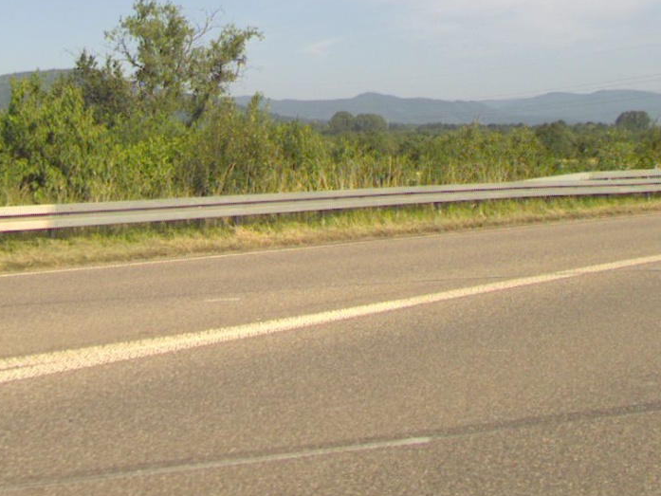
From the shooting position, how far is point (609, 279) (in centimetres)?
1054

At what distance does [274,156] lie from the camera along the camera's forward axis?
20.7 m

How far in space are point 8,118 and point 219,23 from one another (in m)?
33.6

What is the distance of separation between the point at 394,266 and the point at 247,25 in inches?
1618

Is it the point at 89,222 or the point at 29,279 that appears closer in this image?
the point at 29,279

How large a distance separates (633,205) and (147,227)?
43.4ft

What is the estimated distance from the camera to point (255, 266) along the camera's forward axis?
1128 cm

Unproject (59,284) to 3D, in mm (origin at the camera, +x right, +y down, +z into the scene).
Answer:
(-2817, 395, 9601)

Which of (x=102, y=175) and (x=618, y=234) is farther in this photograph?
(x=102, y=175)

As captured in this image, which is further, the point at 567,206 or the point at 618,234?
the point at 567,206

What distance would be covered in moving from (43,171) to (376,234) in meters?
7.96

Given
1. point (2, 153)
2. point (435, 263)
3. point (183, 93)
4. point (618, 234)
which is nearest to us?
point (435, 263)

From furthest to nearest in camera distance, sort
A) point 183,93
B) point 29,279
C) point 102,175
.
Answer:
point 183,93 > point 102,175 > point 29,279

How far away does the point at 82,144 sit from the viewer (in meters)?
19.4

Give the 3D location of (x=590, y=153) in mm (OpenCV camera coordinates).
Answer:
(8174, -3029, 32065)

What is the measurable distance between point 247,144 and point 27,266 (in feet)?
32.6

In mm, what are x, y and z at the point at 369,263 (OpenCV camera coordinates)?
(431, 160, 11817)

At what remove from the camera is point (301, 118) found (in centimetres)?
2488

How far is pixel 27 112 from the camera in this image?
1933 centimetres

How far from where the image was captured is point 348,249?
13476 millimetres

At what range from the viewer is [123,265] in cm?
1164

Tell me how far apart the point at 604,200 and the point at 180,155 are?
9903mm

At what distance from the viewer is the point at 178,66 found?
53.2m
